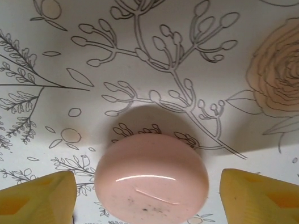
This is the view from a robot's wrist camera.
How do I reposition the tool tip sideways and up or down so it's aimed at the floral cloth seen at [47, 45]? In inches, please.
Left by 1 in; up by 2 in.
